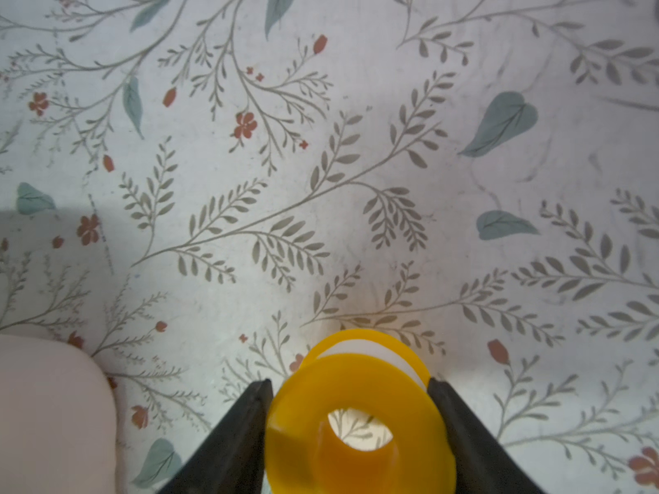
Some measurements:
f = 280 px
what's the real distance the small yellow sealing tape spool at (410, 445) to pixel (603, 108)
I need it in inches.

5.4 inches.

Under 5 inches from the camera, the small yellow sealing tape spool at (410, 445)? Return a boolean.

True

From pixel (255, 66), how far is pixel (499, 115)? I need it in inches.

4.7 inches.

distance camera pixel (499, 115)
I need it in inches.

4.4 inches.

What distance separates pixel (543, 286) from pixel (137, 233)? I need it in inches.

7.9 inches.

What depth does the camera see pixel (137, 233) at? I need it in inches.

6.2 inches.

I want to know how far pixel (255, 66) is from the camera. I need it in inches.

5.6 inches.

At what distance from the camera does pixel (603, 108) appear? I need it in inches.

4.0 inches.

